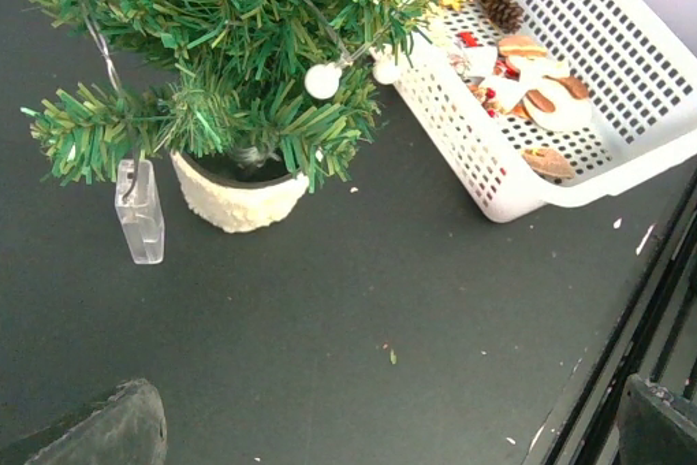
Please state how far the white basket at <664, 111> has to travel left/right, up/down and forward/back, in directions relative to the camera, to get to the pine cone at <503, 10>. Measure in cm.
Left: 14.0 cm; up: 12.4 cm; forward: 7.0 cm.
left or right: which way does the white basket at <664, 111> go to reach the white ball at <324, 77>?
Left.
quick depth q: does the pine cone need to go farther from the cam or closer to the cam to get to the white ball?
Closer.
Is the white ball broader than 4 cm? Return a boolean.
False
